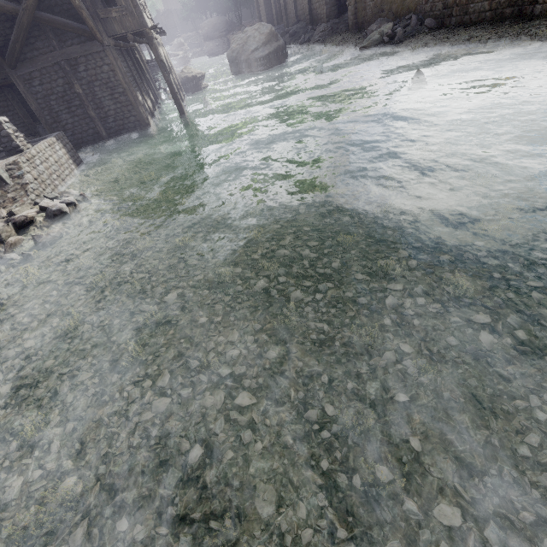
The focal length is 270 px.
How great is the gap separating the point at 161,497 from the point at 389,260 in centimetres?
469

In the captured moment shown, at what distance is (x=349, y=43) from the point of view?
2347cm

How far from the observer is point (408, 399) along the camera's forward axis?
3.35 meters

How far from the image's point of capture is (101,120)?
15961mm

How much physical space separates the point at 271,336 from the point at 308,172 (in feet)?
20.7

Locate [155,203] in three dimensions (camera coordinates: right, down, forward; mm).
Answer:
(-3946, -2322, 9117)

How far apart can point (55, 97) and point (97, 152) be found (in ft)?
11.0

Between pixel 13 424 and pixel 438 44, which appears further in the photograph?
pixel 438 44

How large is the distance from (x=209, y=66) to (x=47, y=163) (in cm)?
4012

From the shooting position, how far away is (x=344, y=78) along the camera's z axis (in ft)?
58.6

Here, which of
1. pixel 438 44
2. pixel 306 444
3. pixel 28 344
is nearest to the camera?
pixel 306 444

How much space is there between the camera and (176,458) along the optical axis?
331cm

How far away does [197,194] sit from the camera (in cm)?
913

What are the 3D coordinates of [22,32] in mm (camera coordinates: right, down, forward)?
(-11601, -11127, 12648)

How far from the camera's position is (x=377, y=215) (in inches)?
249

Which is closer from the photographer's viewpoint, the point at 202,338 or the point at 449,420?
the point at 449,420

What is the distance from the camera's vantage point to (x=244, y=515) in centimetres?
281

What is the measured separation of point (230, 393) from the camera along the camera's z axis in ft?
12.5

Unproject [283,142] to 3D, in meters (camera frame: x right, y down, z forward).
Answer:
(0.41, -5.52, 11.52)

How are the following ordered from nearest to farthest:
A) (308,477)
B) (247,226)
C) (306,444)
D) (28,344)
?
(308,477) < (306,444) < (28,344) < (247,226)

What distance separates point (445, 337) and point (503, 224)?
3.07m

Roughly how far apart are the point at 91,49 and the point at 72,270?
14269 mm

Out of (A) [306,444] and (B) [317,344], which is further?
(B) [317,344]
